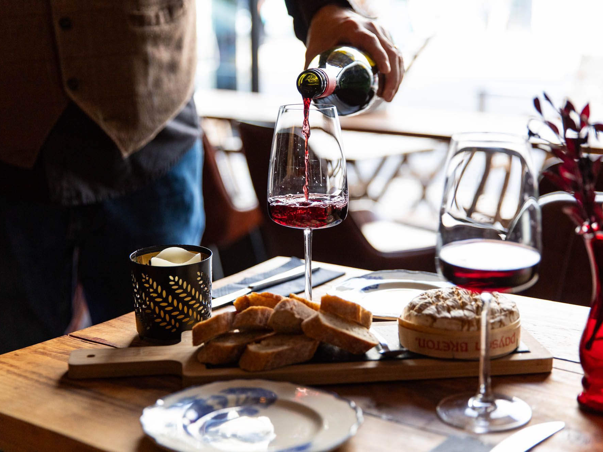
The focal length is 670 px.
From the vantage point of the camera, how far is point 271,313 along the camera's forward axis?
0.83 meters

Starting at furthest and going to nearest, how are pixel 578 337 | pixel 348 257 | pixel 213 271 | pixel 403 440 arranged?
pixel 213 271, pixel 348 257, pixel 578 337, pixel 403 440

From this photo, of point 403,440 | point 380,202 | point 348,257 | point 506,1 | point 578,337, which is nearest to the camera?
point 403,440

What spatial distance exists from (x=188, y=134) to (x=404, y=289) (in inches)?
23.0

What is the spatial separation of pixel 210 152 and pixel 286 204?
1.71 metres

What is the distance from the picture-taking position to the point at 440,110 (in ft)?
12.4

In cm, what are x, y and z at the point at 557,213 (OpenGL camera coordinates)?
(54, 3, -141)

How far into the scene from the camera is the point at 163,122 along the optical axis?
4.29ft

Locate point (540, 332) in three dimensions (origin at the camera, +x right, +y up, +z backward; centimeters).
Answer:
(34, -15, -95)

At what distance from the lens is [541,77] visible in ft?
24.1

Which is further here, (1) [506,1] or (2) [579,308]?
(1) [506,1]

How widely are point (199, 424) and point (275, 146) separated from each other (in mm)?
426

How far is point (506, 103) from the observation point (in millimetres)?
7139

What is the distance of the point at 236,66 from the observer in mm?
5483

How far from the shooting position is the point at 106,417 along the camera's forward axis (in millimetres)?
705

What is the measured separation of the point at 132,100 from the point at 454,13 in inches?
274

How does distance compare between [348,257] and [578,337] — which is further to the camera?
[348,257]

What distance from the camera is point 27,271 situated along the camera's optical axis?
127cm

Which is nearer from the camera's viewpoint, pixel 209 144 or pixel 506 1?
pixel 209 144

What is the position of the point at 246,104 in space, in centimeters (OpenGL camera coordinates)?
(-35, 77, -426)

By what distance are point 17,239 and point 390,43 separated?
78 centimetres

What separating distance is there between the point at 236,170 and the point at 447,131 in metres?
1.83

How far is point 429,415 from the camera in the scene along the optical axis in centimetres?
70
